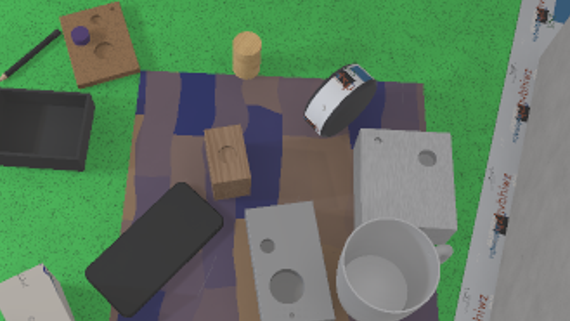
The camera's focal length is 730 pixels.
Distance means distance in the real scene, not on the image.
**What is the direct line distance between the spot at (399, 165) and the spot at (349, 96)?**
Roughly 8.9 cm

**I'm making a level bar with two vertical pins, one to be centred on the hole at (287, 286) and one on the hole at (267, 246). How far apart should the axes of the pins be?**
Roughly 4.6 cm

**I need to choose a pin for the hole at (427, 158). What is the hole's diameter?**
Roughly 2.0 cm

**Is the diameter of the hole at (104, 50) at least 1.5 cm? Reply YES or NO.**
YES

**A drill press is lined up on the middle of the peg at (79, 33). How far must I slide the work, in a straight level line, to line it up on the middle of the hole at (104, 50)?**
Roughly 3.4 cm

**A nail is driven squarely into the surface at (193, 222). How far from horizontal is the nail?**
Roughly 90 degrees

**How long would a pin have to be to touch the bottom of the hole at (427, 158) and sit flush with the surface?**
Roughly 1.2 cm

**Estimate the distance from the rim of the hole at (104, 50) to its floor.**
Roughly 0.6 cm

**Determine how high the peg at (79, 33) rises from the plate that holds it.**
Roughly 1.1 cm

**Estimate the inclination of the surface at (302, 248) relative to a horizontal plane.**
Roughly 0 degrees

